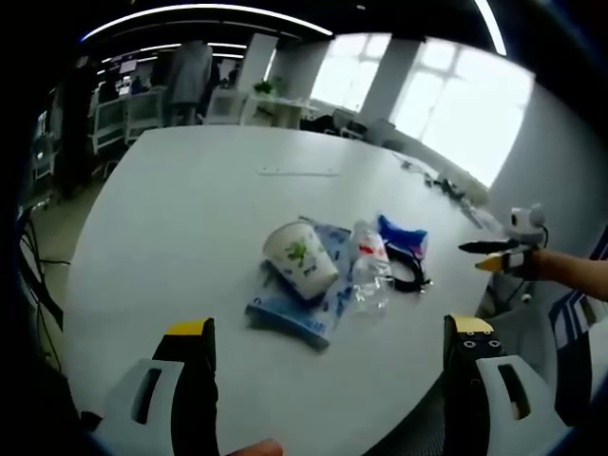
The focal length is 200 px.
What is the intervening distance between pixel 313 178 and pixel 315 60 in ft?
15.635

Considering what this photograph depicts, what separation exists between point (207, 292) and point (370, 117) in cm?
336.3

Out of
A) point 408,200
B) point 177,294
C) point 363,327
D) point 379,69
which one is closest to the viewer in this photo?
point 177,294

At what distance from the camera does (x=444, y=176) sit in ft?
4.375

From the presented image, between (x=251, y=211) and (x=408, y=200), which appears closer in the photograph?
(x=251, y=211)

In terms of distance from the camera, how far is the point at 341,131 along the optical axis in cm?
242.8

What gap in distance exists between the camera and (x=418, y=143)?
2307 millimetres

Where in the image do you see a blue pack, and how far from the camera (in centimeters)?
[294, 313], 22.6 centimeters

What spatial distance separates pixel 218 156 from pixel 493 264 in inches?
27.79

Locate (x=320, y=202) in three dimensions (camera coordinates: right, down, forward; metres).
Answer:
(-0.007, -0.074, 0.473)

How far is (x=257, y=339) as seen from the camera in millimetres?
196

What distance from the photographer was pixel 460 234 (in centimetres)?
64.7

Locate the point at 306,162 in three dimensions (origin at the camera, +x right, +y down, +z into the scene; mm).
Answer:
(-59, -243, 659)

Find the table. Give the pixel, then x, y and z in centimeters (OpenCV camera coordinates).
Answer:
(190, 218), at (-23.4, -2.6, 29.8)

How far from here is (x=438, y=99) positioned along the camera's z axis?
1896mm

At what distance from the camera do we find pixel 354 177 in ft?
2.277

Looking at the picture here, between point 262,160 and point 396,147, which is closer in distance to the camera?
point 262,160

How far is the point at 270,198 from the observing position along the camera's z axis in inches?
16.69

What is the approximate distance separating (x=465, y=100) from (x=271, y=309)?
2.877m
